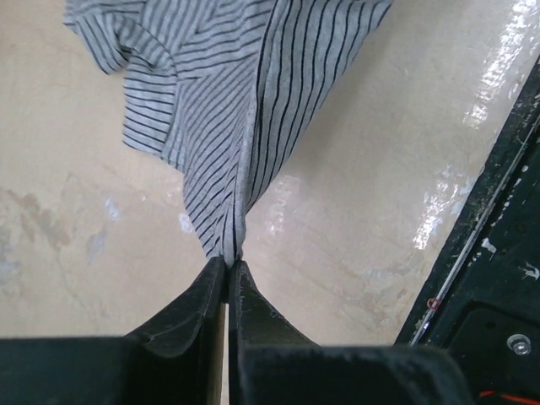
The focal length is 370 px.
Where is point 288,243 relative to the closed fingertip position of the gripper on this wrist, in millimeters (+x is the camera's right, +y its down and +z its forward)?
(30, 6, 128)

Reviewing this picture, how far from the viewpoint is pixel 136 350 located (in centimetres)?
3.7

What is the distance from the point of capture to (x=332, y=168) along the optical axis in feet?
0.832

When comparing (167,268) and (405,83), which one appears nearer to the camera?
(405,83)

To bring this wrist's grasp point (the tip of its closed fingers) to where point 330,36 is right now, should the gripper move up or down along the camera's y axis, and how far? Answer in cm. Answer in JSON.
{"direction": "up", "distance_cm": 9.3}

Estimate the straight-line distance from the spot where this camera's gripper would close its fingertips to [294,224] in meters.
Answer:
0.128

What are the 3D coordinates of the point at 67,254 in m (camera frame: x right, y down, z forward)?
(-0.186, 0.048, 0.322)

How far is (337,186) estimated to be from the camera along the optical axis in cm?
25.7

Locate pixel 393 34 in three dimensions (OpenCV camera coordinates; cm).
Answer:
(7.4, -10.2, 22.4)

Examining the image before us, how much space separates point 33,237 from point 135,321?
0.408ft

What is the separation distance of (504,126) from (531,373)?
169mm

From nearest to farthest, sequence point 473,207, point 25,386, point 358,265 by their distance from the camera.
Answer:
point 25,386, point 473,207, point 358,265

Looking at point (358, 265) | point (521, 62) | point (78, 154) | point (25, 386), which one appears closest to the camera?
point (25, 386)

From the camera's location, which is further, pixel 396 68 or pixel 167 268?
pixel 167 268

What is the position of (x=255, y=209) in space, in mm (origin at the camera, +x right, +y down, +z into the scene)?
(-12, 5, 274)

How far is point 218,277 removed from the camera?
0.116m

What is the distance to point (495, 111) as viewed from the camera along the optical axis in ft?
0.741

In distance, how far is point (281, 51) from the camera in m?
0.147

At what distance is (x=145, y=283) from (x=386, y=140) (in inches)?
8.97

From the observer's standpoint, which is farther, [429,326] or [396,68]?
[429,326]

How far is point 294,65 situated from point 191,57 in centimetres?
11.5

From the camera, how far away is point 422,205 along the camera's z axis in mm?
249

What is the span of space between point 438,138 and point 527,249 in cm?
9.1

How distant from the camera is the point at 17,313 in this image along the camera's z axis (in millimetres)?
357

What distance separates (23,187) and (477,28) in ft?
1.197

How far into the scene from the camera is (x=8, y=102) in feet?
0.955

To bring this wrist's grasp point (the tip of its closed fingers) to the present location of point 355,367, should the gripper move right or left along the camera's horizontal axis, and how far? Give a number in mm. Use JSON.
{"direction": "right", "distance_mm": 24}
